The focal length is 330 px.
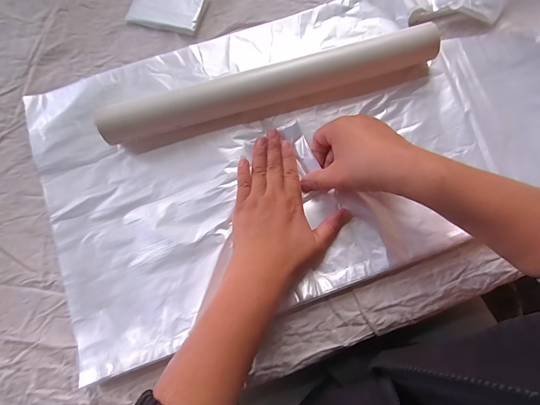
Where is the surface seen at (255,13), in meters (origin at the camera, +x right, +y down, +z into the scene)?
(-0.016, -0.238, 0.406)

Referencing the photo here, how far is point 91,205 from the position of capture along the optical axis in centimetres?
35.8

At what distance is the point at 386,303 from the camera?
326 mm

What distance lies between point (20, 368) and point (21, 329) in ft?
0.114

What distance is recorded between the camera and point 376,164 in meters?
0.271

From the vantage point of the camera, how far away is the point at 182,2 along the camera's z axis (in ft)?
1.306

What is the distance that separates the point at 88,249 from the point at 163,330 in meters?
0.112

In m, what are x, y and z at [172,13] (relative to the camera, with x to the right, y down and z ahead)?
(-0.116, -0.229, 0.399)

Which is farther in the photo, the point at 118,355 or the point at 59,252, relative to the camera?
the point at 59,252

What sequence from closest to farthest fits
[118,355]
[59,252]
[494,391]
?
[494,391] < [118,355] < [59,252]

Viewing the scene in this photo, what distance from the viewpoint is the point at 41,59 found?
15.88 inches

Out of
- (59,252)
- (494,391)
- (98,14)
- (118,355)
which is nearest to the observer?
(494,391)

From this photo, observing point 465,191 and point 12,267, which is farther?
point 12,267

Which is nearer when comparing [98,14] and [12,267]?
[12,267]

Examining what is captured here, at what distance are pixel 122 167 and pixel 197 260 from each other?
0.132 meters

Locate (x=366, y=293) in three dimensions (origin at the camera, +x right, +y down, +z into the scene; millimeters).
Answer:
(99, 92, 327)

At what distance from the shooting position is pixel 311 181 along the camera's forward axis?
32.9 centimetres

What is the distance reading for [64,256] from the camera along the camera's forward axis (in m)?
0.348

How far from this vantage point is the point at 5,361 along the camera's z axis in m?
0.336

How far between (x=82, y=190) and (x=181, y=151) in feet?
0.356

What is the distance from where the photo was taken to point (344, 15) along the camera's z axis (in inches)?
14.89

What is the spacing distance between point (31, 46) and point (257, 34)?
0.270 meters

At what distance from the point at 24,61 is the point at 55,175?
6.14 inches
